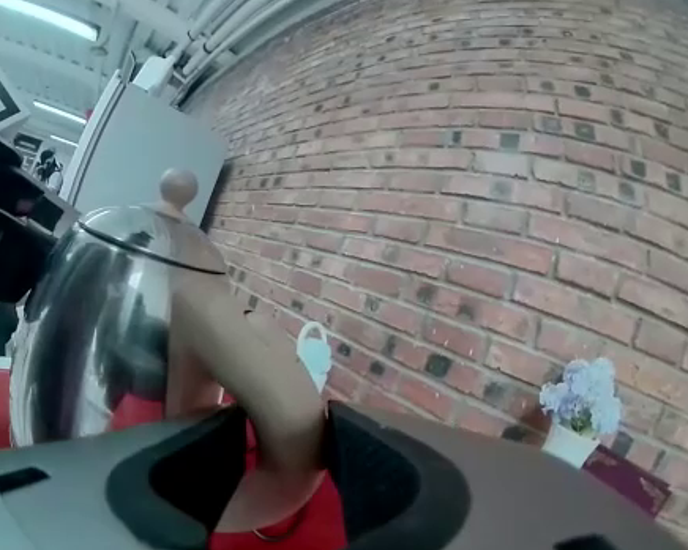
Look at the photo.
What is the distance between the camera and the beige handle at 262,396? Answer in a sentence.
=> It's about 7.4 centimeters away.
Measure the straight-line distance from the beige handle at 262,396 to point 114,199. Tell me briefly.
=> ~93.2 centimeters
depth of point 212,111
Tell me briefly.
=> 134.7 centimeters.
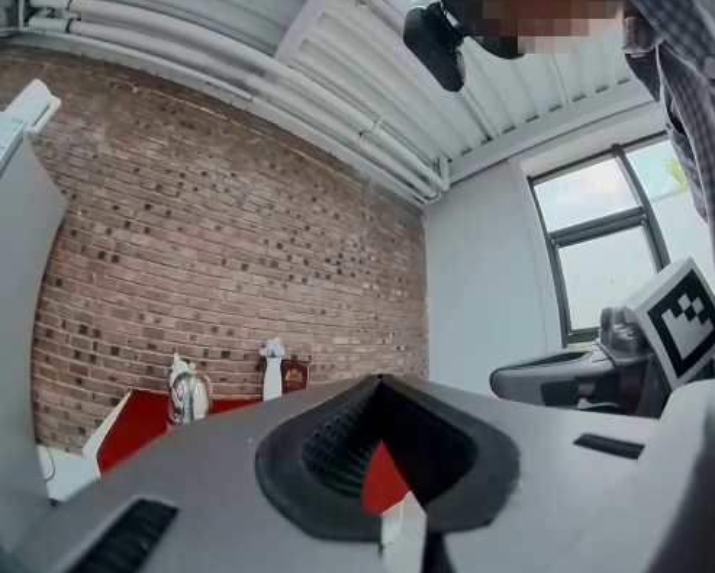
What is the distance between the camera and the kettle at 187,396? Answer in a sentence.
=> It's about 55.7 centimeters away.
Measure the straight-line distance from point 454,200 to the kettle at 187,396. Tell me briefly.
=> ~244.2 centimeters
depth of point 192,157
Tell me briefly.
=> 97.2 centimeters.
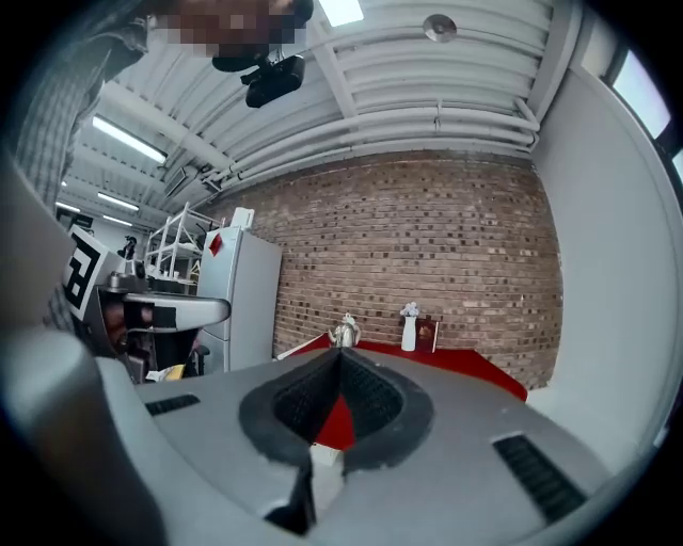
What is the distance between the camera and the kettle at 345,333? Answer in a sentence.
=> It's about 84.8 centimeters away.
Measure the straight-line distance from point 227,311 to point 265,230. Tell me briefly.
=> ~184.5 centimeters
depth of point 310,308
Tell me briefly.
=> 141.3 centimeters.
